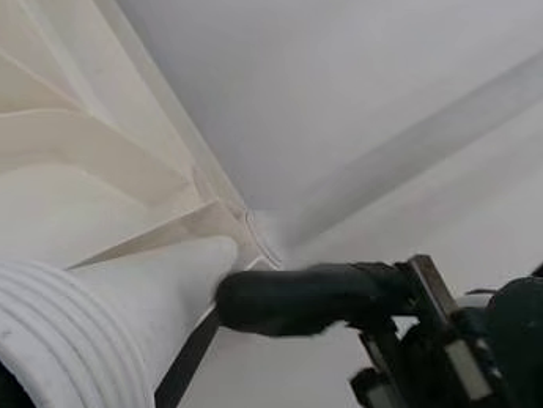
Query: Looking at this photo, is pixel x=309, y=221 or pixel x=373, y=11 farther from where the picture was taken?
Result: My answer is pixel x=373, y=11.
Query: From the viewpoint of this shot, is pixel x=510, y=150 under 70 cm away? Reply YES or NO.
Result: YES
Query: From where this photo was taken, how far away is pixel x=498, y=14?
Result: Around 58.9 cm.
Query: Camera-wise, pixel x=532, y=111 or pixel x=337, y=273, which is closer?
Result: Pixel x=337, y=273 sits closer.
